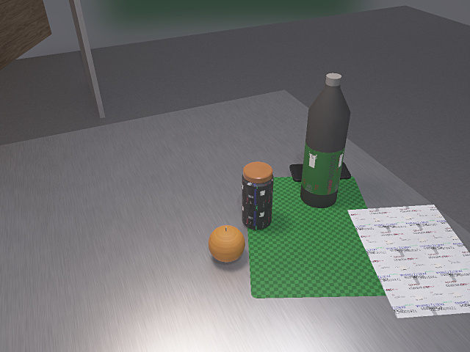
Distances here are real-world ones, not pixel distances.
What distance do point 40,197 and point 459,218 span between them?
2.214 m

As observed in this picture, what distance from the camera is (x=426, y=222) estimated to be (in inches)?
36.88

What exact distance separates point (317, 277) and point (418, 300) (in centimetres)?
18.6

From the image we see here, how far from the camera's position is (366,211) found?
97.1 centimetres

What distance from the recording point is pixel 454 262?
2.749 ft

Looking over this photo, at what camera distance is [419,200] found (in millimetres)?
1002

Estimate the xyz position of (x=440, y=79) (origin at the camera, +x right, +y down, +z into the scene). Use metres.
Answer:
(1.966, -0.925, 3.981)

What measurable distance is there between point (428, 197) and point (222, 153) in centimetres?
180.9

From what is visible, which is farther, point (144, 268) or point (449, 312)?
point (144, 268)

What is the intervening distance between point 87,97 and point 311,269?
11.226ft

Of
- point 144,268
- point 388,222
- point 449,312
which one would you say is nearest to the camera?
point 449,312

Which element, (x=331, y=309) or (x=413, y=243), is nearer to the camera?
(x=331, y=309)

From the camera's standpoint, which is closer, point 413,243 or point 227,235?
point 227,235

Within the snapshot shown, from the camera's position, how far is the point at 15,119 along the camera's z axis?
3428 mm

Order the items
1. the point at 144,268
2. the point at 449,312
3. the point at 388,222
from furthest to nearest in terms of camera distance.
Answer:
the point at 388,222, the point at 144,268, the point at 449,312

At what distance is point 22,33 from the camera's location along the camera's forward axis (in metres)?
4.723

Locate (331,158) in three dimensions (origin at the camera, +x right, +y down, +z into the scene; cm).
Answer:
(20.9, -3.9, 90.1)

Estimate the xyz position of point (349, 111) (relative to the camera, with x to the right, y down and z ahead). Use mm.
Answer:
(238, -136, 868)

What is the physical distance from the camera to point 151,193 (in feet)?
3.416

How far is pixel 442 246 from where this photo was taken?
0.877 m

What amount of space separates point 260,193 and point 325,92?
248mm

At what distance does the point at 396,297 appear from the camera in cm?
77.1

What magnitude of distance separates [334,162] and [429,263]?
11.04 inches
